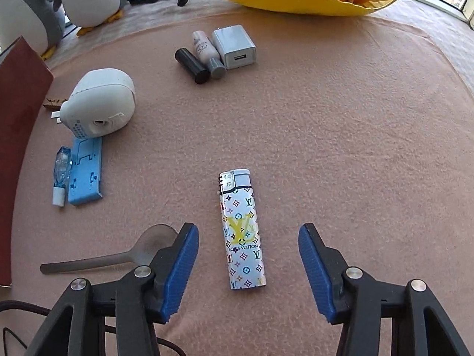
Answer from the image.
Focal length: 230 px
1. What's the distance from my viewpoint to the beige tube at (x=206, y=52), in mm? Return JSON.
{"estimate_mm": 201}
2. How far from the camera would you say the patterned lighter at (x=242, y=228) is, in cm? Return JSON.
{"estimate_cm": 14.4}
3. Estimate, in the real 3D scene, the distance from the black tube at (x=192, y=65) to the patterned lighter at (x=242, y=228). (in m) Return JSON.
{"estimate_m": 0.156}
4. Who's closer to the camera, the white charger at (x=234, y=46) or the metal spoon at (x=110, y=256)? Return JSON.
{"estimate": "metal spoon"}
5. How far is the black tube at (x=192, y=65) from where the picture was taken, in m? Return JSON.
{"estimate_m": 0.200}
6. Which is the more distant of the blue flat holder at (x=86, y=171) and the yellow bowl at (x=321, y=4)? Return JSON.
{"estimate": "yellow bowl"}
